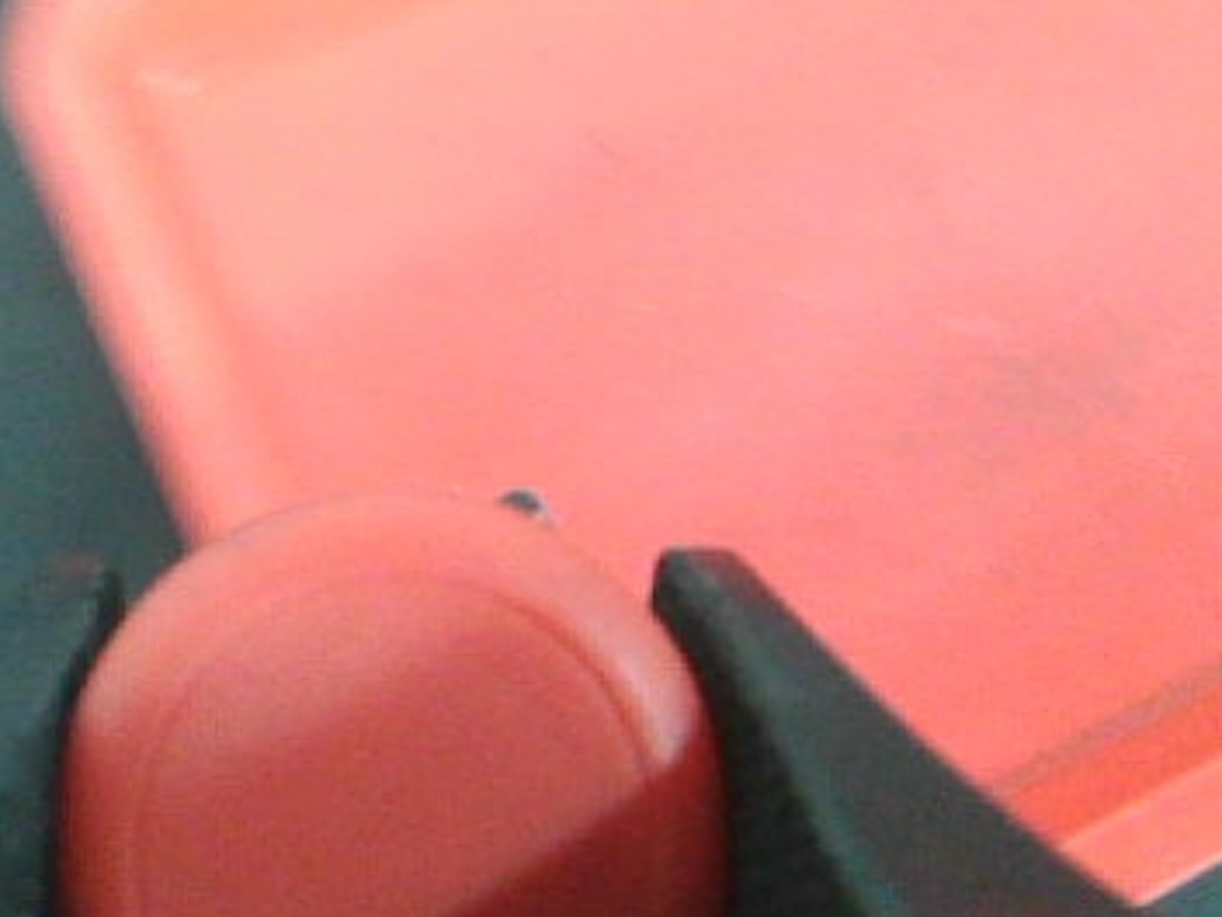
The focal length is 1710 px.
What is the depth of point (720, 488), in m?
0.34
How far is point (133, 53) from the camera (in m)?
0.39
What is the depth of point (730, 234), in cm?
36.6
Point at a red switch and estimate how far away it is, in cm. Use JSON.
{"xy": [387, 845], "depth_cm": 8.7}
